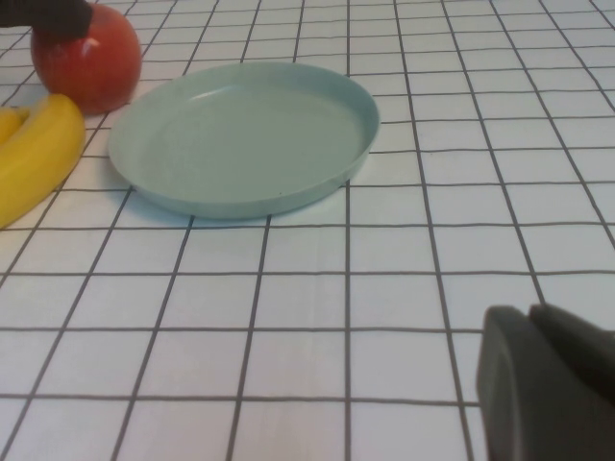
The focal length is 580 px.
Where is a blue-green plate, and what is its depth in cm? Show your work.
Pixel: (240, 134)
Edge pixels: (111, 161), (379, 120)
Size in the image = √((379 - 111)² + (161 - 120)²) = 271 px
Physical size ≈ 18.2 cm
Distance from the camera = focal length · physical size / size in the image = 580 · 18.2 / 271 = 39.0 cm
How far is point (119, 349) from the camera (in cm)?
28.4
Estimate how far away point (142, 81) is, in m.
0.504
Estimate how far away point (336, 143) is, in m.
0.407
